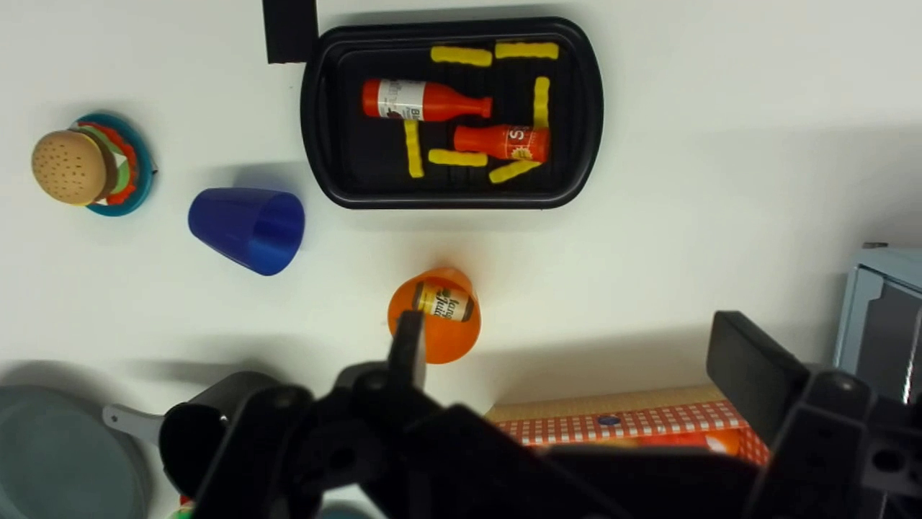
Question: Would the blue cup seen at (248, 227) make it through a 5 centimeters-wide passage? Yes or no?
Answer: no

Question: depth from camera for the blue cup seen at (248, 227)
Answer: ~44.4 centimeters

